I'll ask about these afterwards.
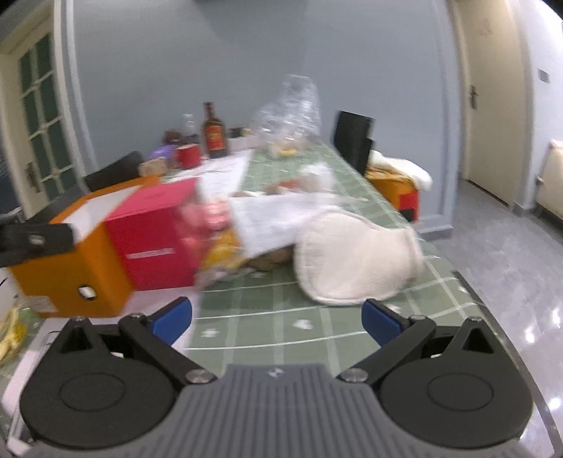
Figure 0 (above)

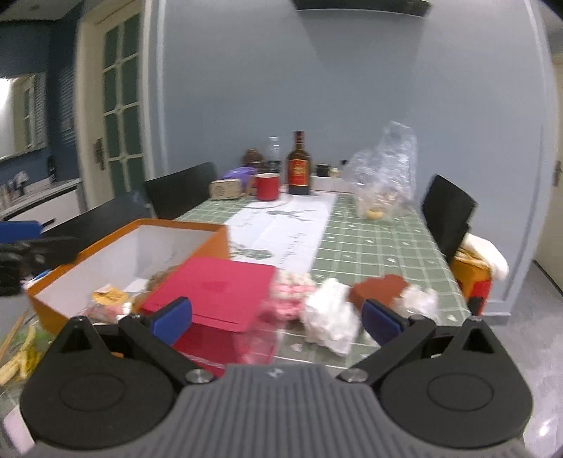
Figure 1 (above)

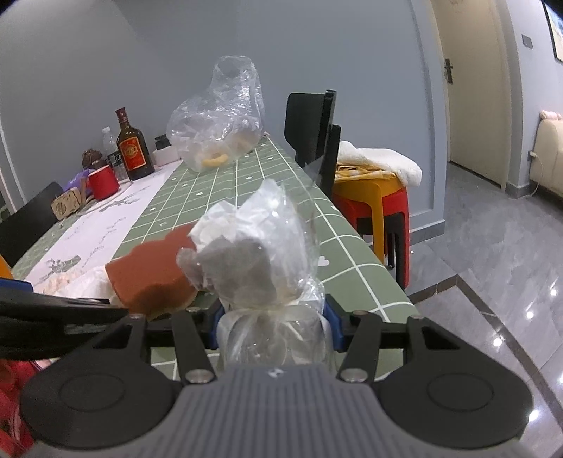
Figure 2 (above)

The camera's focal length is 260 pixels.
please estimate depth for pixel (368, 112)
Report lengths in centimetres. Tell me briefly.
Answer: I'd say 97.3cm.
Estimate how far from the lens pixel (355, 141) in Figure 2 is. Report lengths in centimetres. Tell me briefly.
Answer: Its depth is about 102.6cm.
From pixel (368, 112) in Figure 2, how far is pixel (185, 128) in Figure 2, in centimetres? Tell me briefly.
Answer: Somewhere around 77.6cm.
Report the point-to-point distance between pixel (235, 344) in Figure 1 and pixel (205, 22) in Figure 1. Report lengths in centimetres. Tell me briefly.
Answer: Estimated: 144.7cm.
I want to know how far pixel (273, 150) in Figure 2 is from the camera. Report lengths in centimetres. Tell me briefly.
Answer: Around 61.0cm.
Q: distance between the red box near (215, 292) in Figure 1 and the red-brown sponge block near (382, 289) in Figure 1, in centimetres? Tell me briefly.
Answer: approx 25.3cm
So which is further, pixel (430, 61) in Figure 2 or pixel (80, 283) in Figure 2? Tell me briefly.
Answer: I'd go with pixel (430, 61) in Figure 2.
